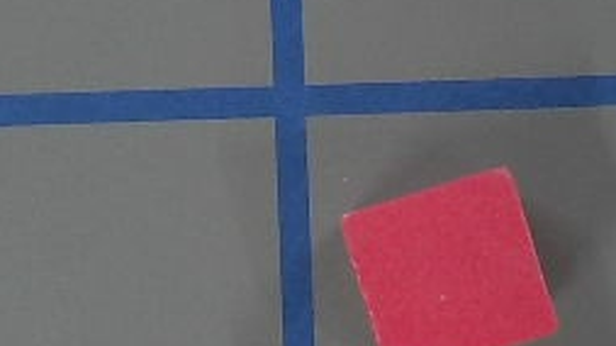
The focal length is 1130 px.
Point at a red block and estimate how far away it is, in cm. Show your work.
Pixel: (451, 278)
Edge pixels: (366, 300), (534, 248)
Span in pixels = √((534 − 366)² + (300 − 248)²) = 176 px
Actual span ≈ 4.8 cm
Distance from the camera = focal length × actual span ÷ span in pixels = 1130 × 4.8 ÷ 176 = 30.8 cm
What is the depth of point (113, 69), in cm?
35.5
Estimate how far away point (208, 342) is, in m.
0.357
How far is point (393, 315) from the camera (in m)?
0.309
